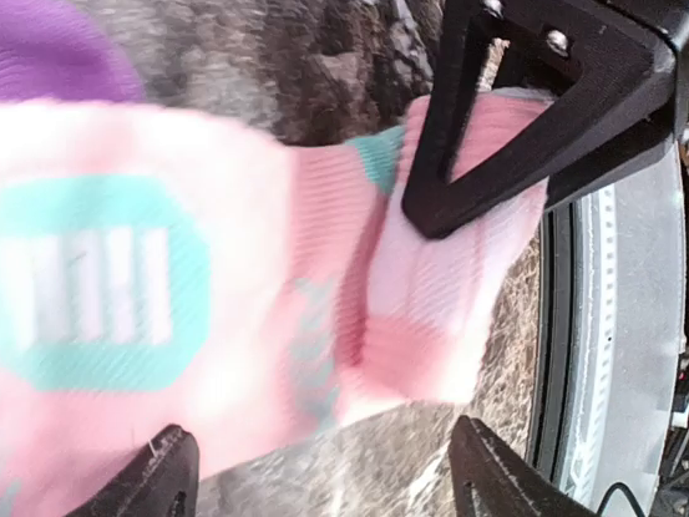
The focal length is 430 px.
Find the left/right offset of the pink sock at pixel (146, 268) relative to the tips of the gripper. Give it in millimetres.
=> Left by 37 mm
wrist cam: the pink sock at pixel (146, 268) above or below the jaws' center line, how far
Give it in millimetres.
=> Up by 44 mm
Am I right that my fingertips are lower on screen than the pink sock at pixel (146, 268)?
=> Yes
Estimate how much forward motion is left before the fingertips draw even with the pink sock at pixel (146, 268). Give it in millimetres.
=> 9 mm
